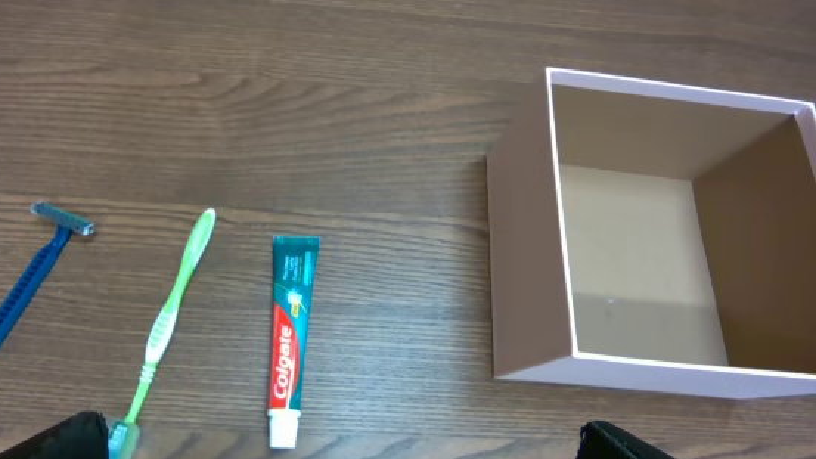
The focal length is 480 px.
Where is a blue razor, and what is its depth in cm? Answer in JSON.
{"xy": [70, 223], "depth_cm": 33.1}
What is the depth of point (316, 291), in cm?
34.5
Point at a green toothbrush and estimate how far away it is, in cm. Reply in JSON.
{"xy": [126, 433], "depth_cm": 29.6}
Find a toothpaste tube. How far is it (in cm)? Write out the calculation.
Location: (295, 248)
Edges: (289, 448), (296, 237)
Size in pixels = sqrt((296 - 289)^2 + (448 - 237)^2) = 211 px
Physical size: about 14.4 cm
Distance from the camera = focal length * physical size / size in pixels = 480 * 14.4 / 211 = 32.8 cm
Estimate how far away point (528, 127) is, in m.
0.319
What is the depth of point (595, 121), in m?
0.346
